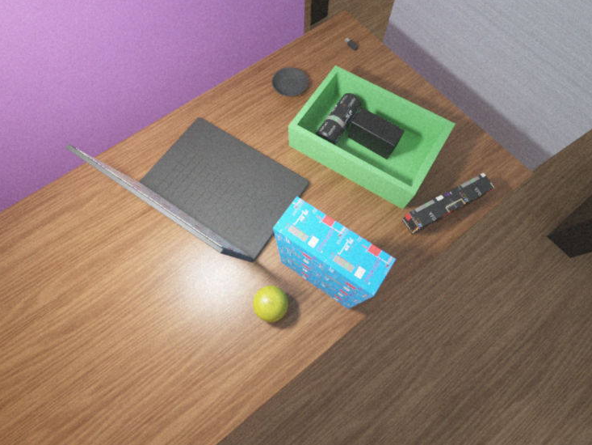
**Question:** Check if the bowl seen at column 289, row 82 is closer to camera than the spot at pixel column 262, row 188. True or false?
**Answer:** false

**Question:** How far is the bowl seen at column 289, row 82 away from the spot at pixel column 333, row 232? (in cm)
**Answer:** ~53.1 centimeters

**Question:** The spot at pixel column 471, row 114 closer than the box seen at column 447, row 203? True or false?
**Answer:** false

